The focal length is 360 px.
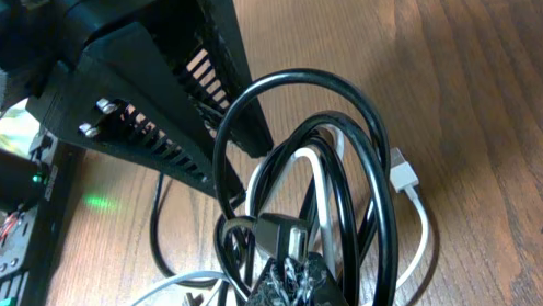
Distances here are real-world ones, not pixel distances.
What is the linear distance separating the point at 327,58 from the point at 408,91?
0.079 m

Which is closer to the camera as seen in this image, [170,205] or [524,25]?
[524,25]

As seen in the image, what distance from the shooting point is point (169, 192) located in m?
0.321

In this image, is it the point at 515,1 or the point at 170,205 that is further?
the point at 170,205

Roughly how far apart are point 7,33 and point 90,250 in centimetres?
29.3

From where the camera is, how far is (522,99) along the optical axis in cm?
18.2

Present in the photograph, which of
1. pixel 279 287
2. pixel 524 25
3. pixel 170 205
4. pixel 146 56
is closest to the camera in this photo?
pixel 279 287

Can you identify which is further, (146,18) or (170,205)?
(170,205)

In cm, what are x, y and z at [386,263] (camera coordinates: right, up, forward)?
(3.2, -3.1, 9.6)

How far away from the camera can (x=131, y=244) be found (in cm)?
31.9

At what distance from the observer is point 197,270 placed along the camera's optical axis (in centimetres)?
26.1

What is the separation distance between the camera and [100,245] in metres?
0.347

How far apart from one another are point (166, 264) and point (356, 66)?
21.1cm

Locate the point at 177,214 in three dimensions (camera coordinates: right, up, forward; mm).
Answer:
(-78, -52, 301)

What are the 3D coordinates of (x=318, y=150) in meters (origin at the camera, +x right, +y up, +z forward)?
(0.015, 0.001, 0.116)

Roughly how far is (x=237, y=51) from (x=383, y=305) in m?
0.117

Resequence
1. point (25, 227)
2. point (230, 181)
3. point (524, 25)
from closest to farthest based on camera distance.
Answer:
1. point (230, 181)
2. point (524, 25)
3. point (25, 227)

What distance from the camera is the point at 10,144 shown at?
0.486m

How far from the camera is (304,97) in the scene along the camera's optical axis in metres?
0.276

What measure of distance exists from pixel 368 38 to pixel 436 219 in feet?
0.485

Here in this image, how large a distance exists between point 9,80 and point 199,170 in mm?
72

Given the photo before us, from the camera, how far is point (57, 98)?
13.2 centimetres

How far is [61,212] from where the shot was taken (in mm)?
414
